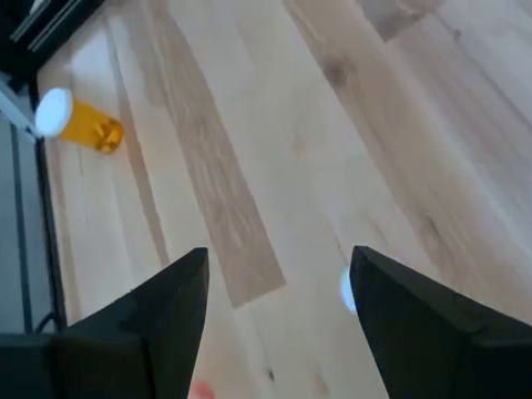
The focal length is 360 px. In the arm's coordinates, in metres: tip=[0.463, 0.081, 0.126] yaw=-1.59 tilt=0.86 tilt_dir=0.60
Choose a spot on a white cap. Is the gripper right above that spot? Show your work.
White cap: at (52, 115)
Spot straight below the gripper: (386, 288)
Gap right in the image ≈ -0.250 m
Gap up in the image ≈ 0.152 m
Image right, in the arm's axes = (cos(yaw), sin(yaw)) = (cos(-1.59), sin(-1.59)) = (-0.019, -1.000)
Image up, in the arm's axes = (-sin(yaw), cos(yaw)) = (1.000, -0.019)
Move = gap right · image right + gap up · image up = -0.250 · (-0.019, -1.000) + 0.152 · (1.000, -0.019) = (0.157, 0.247) m
Target = tip + move = (0.463, 0.081) + (0.157, 0.247) = (0.620, 0.328) m
Distance to move = √(0.157² + 0.247²) = 0.293 m
Lined up (within 0.02 m)? 0.293 ≥ 0.02, so no
